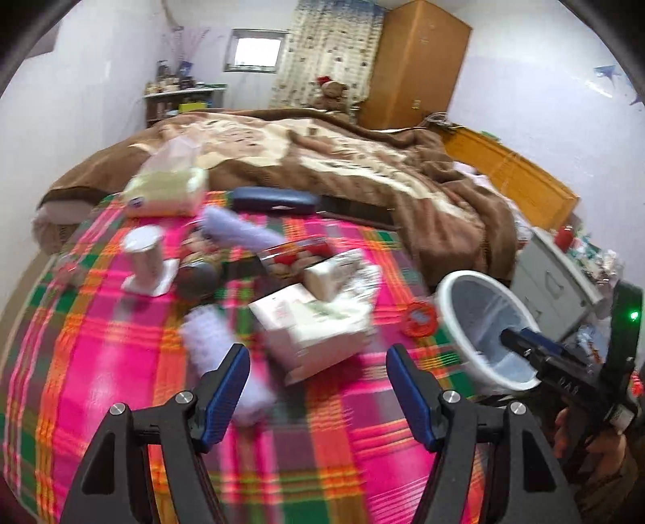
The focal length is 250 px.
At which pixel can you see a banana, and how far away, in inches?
I don't see a banana.
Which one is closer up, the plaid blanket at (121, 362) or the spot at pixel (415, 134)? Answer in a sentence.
The plaid blanket at (121, 362) and the spot at pixel (415, 134) differ in depth, and the closer of them is the plaid blanket at (121, 362).
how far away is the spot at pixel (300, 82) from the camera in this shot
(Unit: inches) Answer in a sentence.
The spot at pixel (300, 82) lies at roughly 73.5 inches from the camera.
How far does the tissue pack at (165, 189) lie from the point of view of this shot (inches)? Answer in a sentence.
The photo places the tissue pack at (165, 189) at a depth of 12.4 inches.
